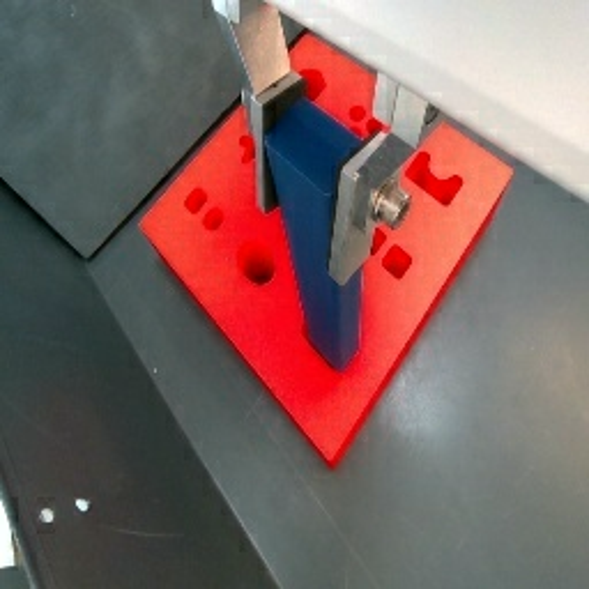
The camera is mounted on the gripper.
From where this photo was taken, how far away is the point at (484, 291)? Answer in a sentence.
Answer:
The camera's distance to the point at (484, 291) comes out to 12 in.
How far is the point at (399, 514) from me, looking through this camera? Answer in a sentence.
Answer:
The camera's distance to the point at (399, 514) comes out to 11 in.
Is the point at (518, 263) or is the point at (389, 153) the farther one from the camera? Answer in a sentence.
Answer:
Of the two, the point at (518, 263) and the point at (389, 153), the farther is the point at (518, 263).
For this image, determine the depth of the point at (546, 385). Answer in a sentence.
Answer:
In this image, the depth of the point at (546, 385) is roughly 11 in.
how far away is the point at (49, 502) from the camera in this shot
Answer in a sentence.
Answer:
Measured from the camera, the point at (49, 502) is 7 in away.
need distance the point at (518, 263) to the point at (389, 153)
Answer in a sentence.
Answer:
The point at (518, 263) and the point at (389, 153) sit about 10 in from each other.
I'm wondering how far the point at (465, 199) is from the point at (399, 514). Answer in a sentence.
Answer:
The estimated distance from the point at (465, 199) to the point at (399, 514) is 8 in.
